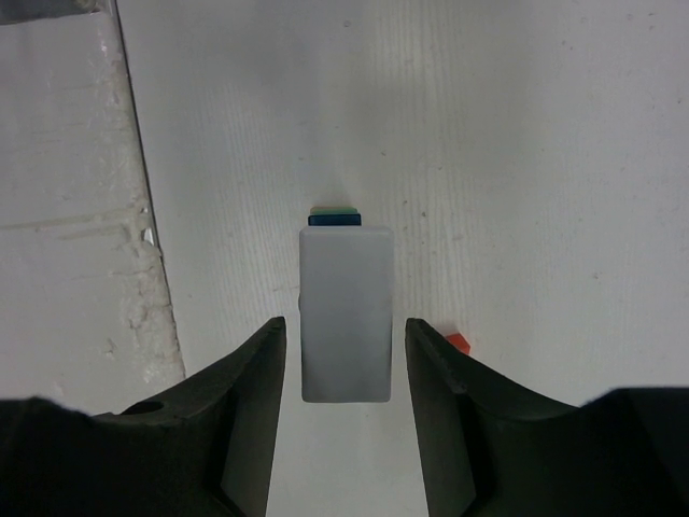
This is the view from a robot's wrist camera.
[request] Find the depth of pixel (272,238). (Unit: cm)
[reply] 29.5 centimetres
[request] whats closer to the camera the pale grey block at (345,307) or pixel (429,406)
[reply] Pixel (429,406)
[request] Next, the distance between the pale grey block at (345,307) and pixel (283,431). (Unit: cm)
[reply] 22.1 centimetres
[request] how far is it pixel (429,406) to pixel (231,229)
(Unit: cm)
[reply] 22.2 centimetres
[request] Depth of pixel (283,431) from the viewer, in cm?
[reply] 31.7 centimetres
